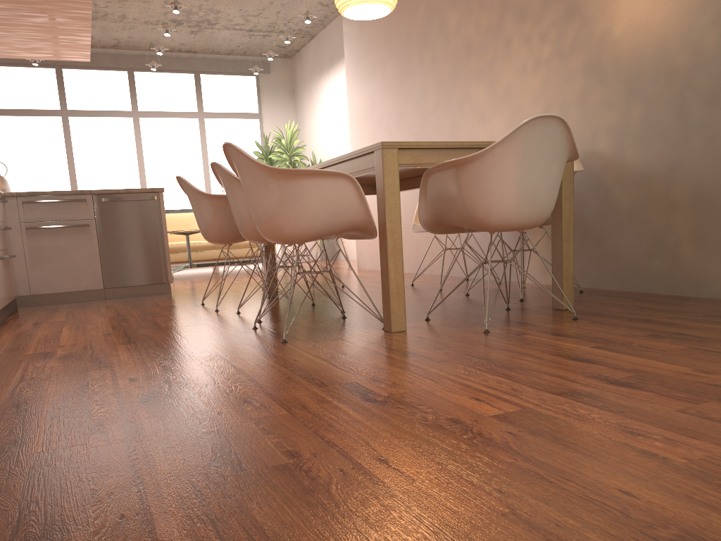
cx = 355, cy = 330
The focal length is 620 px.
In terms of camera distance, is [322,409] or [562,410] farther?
[322,409]

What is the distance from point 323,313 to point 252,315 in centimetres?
43

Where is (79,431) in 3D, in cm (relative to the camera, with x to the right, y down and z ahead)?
(-70, 25, 156)

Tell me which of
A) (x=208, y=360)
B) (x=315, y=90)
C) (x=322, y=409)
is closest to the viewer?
(x=322, y=409)

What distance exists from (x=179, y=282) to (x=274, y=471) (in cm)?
592

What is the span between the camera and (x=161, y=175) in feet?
33.0

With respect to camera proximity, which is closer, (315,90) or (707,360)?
(707,360)

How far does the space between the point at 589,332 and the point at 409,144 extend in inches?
42.4

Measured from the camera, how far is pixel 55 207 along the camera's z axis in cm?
495

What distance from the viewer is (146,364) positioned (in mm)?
2358

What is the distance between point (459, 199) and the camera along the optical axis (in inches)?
105

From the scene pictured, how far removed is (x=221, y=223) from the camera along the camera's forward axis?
389cm

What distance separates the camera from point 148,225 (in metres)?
5.24

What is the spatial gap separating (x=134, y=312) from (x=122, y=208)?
1412 millimetres

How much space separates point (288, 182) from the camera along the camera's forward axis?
2.57 m

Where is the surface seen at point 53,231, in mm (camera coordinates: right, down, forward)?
(-2412, -794, 4962)

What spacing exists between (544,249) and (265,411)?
3.17 meters

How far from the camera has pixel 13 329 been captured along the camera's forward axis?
3.64m

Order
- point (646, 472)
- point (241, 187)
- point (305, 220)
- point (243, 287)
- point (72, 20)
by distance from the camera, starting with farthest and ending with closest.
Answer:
point (72, 20) > point (243, 287) > point (241, 187) > point (305, 220) > point (646, 472)

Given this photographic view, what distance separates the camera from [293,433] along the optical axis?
4.73ft

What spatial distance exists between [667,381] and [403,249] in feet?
15.1

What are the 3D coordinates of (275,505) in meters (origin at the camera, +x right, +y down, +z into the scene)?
(-0.14, 0.30, 1.07)
